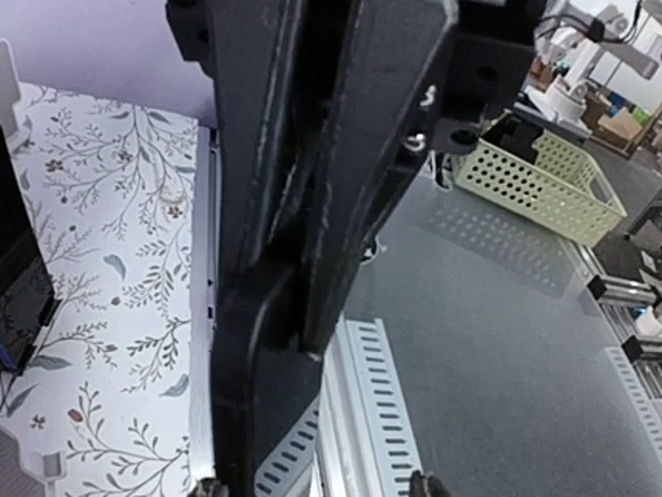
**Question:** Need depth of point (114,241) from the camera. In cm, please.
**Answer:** Around 42.2cm

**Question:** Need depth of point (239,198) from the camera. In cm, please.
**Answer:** Around 10.1cm

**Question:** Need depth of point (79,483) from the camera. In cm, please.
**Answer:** Around 27.1cm

